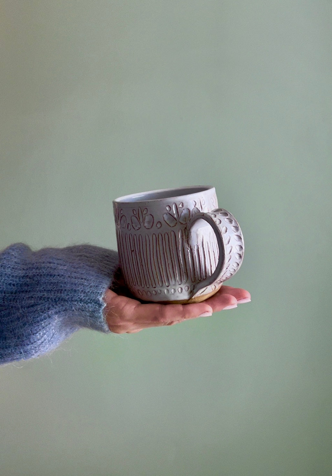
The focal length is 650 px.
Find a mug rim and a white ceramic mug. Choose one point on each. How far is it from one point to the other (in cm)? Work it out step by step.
Mug rim: at (160, 191), depth ≈ 62.7 cm
White ceramic mug: at (176, 243), depth ≈ 55.6 cm
Offset in the image plane ≈ 5.2 cm
Depth offset = 62.7 − 55.6 = 7.1 cm
Total distance = √(offset in the image plane² + depth offset²) = √(5.2² + 7.1²) = 8.8 cm
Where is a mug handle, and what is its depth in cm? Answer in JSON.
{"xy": [224, 245], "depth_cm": 53.9}
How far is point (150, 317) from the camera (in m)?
0.570
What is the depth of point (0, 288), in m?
0.637
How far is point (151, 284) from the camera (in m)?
0.571
